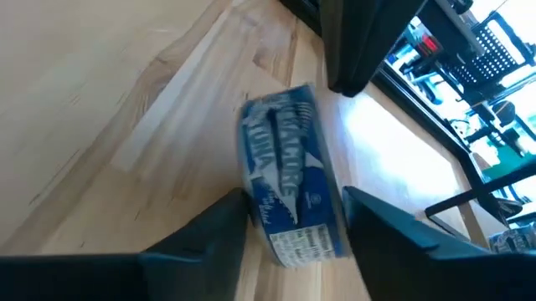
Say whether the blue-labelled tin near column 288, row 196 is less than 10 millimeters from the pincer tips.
No.
